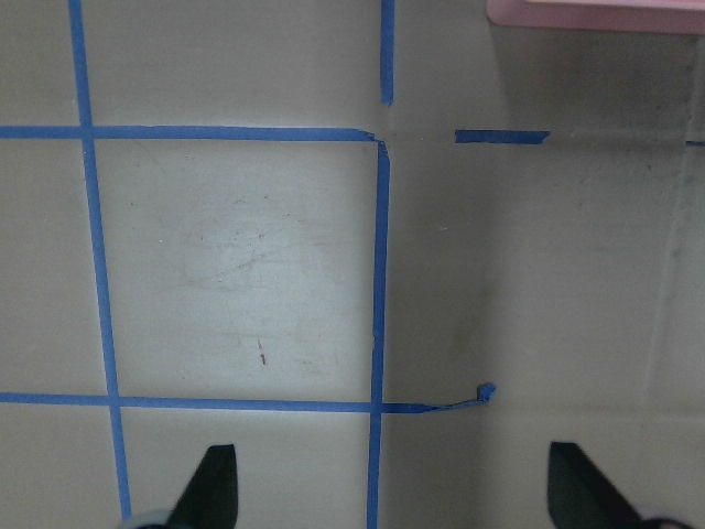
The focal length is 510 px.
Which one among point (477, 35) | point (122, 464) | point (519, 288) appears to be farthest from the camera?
point (122, 464)

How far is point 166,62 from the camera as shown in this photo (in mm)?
399

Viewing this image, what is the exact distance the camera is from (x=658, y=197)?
41.3cm

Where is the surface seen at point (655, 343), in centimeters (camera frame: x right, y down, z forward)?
(26.1, 6.7, 44.3)

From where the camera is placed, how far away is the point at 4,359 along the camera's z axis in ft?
1.52

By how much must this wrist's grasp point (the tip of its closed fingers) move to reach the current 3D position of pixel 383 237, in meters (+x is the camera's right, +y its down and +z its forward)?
(0.011, -0.082, 0.267)

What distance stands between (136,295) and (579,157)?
0.39 meters

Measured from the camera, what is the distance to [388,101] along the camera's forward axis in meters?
0.40

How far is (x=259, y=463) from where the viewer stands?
481mm

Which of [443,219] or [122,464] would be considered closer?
[443,219]

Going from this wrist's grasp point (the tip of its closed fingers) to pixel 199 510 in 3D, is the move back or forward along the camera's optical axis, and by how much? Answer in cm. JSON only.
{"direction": "back", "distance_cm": 4.8}

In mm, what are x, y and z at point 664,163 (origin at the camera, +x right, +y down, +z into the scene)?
(247, -82, 407)

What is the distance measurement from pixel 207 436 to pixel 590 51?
1.512ft

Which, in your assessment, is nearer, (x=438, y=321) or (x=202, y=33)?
(x=202, y=33)

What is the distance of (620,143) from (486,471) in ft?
1.02

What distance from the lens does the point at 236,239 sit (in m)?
0.43

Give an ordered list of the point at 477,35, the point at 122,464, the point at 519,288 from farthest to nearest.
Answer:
1. the point at 122,464
2. the point at 519,288
3. the point at 477,35

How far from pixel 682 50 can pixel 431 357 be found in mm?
312

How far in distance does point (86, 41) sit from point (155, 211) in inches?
5.48

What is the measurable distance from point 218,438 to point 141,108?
0.30m

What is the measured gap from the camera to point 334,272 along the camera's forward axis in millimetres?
436

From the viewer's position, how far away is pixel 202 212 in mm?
426

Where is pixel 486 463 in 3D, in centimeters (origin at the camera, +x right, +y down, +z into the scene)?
(12.2, 18.3, 47.5)

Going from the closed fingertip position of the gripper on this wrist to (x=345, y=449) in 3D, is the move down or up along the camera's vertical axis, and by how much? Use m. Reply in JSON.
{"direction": "down", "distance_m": 0.112}

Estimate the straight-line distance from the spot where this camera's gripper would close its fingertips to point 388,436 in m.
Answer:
0.33

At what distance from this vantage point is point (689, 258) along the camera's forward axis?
0.42 metres
